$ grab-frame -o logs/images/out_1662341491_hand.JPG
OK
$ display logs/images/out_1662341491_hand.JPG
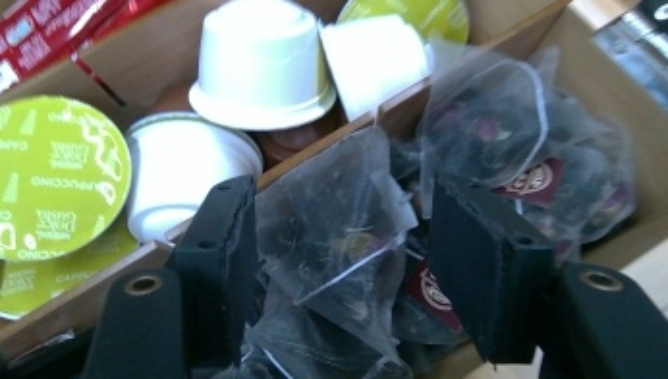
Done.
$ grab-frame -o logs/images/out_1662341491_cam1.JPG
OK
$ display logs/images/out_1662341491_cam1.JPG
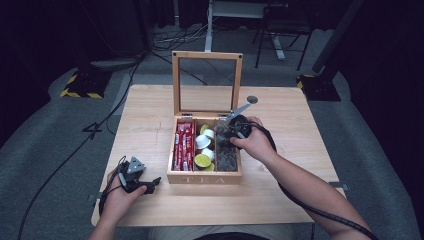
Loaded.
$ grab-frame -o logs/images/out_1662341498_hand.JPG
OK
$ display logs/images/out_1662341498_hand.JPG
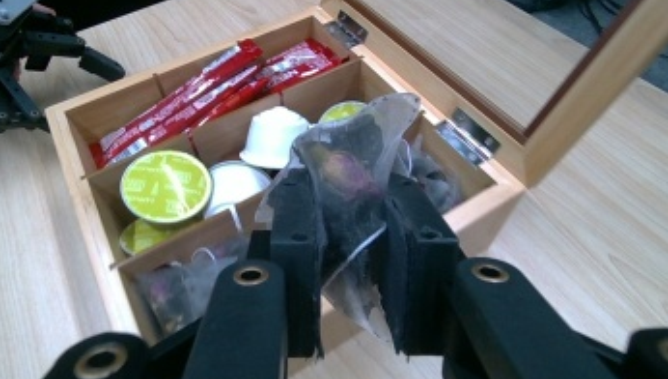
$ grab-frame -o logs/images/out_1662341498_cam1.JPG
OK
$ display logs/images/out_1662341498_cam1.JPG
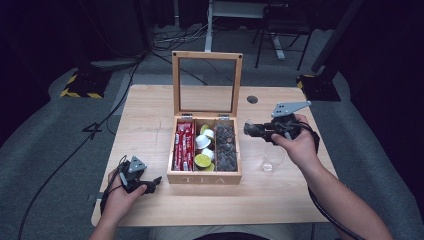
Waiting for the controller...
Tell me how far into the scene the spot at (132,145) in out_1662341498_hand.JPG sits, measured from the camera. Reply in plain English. Estimated at 28.4 centimeters.
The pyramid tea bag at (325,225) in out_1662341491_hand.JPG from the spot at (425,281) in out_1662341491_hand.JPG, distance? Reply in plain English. Best guess: 3.6 centimeters.
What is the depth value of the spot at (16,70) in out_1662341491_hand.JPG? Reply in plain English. It's 14.7 centimeters away.
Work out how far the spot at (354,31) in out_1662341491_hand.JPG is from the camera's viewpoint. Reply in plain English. It's roughly 13.8 centimeters from the lens.
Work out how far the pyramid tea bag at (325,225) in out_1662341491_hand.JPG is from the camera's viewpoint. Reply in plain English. It's roughly 11.4 centimeters from the lens.
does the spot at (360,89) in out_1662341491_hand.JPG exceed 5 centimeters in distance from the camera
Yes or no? Yes
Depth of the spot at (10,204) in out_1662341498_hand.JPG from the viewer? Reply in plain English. Roughly 32.3 centimeters.
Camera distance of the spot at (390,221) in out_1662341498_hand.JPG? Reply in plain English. 8.8 centimeters, roughly.
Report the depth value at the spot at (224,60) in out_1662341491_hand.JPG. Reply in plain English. 13.0 centimeters.
